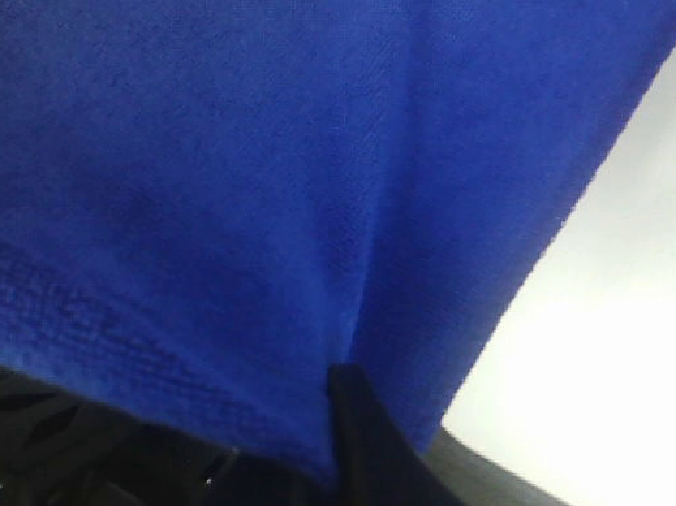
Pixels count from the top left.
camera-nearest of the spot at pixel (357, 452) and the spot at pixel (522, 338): The spot at pixel (357, 452).
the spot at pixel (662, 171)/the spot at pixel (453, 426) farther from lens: The spot at pixel (453, 426).
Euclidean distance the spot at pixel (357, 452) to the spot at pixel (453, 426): 235 millimeters.
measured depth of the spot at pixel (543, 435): 298 millimeters.
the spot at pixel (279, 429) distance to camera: 92 millimeters.
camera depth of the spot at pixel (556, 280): 272 millimeters.
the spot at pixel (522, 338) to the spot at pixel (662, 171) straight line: 87 millimeters.
